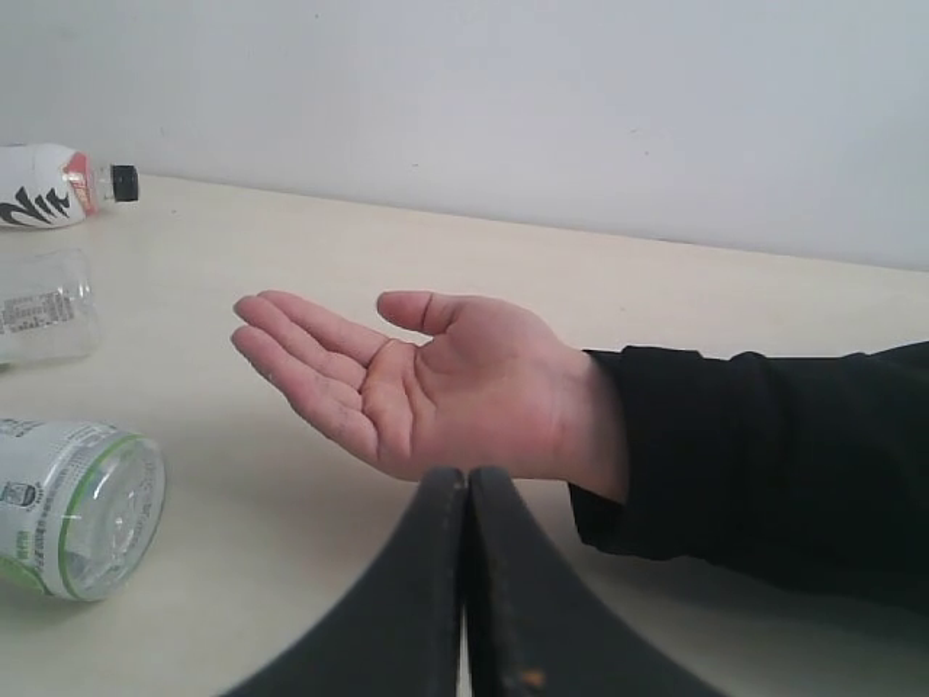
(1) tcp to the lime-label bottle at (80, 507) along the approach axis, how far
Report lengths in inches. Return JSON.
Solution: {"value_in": 5.0}
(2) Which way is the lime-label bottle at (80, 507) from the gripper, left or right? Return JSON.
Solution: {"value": "left"}
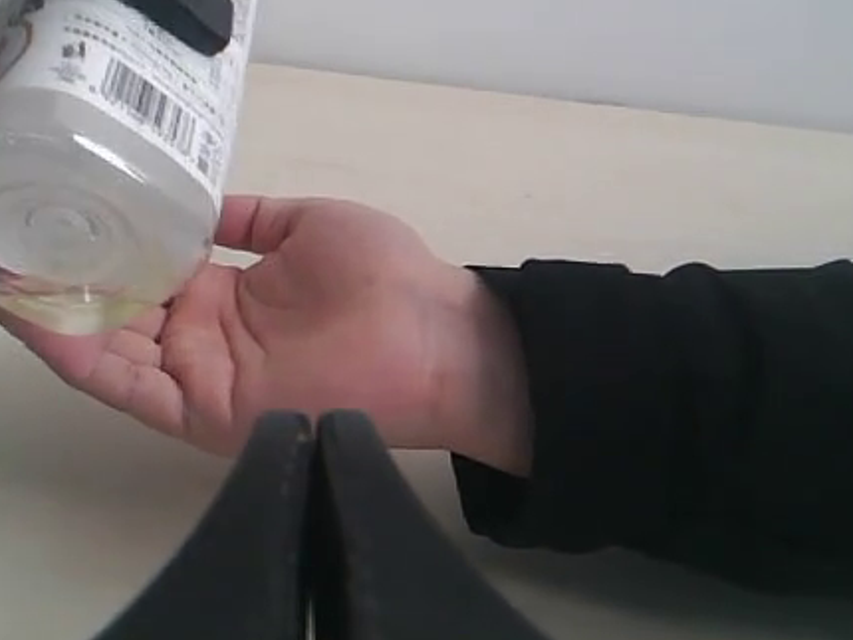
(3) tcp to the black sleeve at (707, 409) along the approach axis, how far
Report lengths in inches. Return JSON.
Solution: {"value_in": 5.0}
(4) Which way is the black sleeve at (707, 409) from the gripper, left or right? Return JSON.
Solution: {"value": "right"}
